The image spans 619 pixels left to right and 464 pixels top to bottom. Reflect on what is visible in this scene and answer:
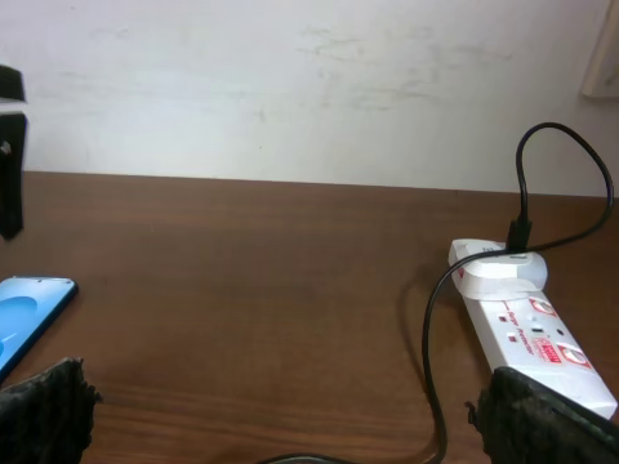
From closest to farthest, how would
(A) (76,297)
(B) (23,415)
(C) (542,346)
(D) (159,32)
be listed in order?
(B) (23,415) → (C) (542,346) → (A) (76,297) → (D) (159,32)

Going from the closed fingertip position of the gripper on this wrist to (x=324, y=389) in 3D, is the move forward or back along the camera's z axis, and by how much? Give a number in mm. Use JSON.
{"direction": "forward", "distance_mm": 204}

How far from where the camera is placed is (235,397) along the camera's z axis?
28.9 cm

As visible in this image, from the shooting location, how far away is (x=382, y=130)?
0.592 meters

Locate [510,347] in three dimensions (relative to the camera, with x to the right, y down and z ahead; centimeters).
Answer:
(14.5, 8.4, 30.9)

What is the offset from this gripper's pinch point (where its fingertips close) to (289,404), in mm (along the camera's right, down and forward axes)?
(-9, 84, 192)

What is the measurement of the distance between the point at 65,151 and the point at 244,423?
54.3 cm

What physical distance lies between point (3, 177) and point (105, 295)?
156 millimetres

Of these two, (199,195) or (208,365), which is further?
(199,195)

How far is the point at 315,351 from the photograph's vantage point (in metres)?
0.332

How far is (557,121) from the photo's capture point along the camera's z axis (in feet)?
1.889

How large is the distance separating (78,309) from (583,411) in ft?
1.257

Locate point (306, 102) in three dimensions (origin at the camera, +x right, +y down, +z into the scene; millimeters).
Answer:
(-5, -178, 576)

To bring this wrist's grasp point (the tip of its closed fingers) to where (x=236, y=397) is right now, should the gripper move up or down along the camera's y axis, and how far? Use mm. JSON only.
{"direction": "down", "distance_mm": 81}

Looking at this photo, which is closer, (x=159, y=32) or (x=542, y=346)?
(x=542, y=346)

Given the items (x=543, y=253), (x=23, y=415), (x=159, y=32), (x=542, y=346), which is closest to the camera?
(x=23, y=415)

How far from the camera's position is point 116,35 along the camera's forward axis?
0.540 m

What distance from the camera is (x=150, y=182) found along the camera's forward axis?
0.612 m

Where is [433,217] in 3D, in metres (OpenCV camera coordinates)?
(0.160, -0.019, 0.549)

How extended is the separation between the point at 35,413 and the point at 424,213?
52.5 centimetres

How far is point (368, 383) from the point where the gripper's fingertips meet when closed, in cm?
22.9

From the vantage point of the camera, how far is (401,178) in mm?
625

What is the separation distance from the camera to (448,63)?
0.545 m

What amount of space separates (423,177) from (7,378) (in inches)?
21.38

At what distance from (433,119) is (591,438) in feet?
1.849

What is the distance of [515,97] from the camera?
0.563m

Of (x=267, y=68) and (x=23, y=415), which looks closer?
(x=23, y=415)
